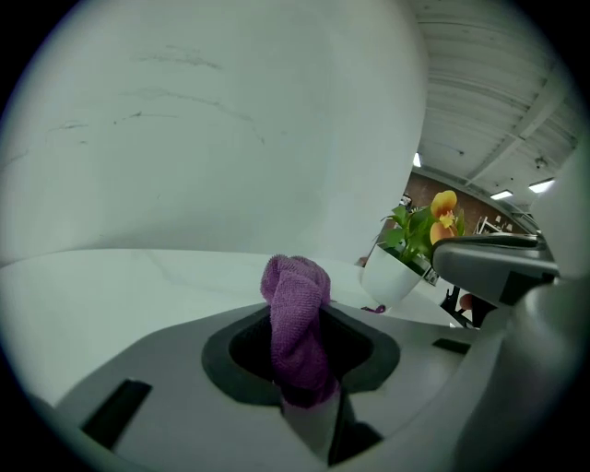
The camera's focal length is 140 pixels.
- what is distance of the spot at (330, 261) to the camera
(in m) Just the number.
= 0.230
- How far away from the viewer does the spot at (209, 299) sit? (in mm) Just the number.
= 120
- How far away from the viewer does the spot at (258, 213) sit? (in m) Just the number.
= 0.277
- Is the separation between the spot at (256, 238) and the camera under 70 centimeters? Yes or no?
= yes
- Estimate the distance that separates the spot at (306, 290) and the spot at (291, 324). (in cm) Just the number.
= 2.1
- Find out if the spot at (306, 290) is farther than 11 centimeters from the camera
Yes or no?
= no
